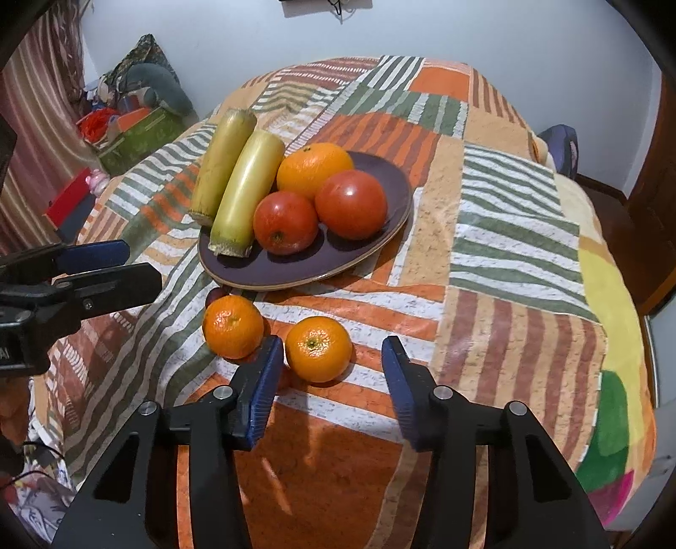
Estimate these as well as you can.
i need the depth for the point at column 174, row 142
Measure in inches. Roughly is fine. Its depth is about 16 in.
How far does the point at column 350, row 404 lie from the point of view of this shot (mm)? 123 mm, roughly.
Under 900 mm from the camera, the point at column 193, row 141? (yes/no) Yes
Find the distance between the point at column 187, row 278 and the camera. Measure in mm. 196 mm.
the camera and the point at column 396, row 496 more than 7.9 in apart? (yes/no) No
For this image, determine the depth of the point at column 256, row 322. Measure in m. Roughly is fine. That's 0.14 m.
